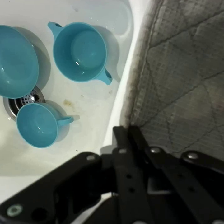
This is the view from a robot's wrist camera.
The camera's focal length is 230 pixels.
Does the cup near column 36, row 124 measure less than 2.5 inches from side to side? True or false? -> False.
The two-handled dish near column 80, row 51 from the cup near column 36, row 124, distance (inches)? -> 7.5 inches.
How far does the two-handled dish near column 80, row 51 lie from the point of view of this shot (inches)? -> 16.7 inches.
